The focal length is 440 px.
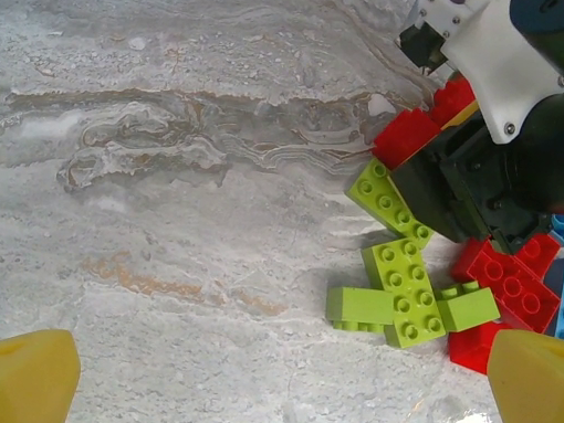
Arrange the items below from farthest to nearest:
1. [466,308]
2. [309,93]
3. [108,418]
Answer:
1. [309,93]
2. [466,308]
3. [108,418]

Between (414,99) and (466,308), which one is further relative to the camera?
(414,99)

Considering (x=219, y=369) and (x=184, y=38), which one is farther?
(x=184, y=38)

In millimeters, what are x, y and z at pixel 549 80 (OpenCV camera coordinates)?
(122, -60, 196)

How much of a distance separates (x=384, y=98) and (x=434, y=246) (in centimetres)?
11.4

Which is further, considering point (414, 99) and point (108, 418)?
point (414, 99)

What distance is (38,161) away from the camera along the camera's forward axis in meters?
0.264

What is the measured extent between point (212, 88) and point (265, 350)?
6.96 inches

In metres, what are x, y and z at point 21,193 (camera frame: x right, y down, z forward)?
(-0.158, -0.011, 0.258)

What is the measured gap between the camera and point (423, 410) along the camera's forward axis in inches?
10.96

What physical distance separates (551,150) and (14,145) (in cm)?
29.2

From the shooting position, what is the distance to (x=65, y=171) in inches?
10.48

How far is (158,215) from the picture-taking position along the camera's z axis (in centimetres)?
27.2

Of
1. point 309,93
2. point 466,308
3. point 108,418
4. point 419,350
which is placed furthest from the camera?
point 309,93

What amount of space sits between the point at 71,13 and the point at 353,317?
0.898 ft

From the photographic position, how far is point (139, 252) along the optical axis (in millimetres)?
265

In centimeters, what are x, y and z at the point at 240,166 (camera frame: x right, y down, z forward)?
(-2.8, -3.0, 28.9)

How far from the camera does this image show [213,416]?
9.99 inches

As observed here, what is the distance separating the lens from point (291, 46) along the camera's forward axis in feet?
1.040

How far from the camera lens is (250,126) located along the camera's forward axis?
29.7 centimetres

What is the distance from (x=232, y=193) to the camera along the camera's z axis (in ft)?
0.933

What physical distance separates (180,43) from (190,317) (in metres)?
0.187

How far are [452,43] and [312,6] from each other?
0.171 m
